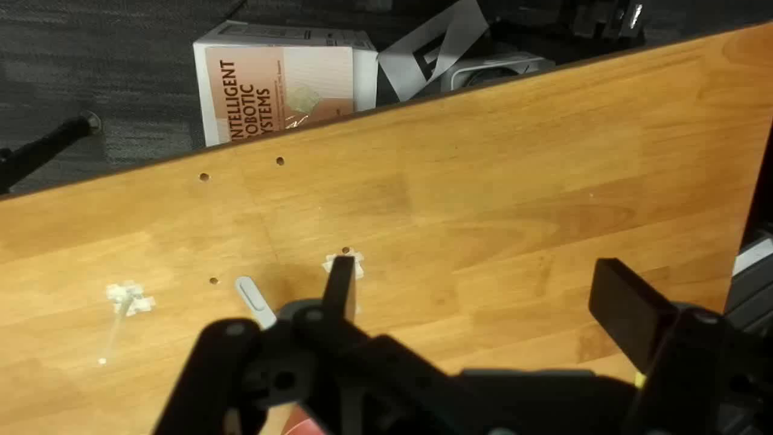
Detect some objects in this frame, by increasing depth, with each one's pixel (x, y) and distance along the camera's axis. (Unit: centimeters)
white plastic device: [265, 317], 48.5 cm
white paper sheet: [417, 59], 115.5 cm

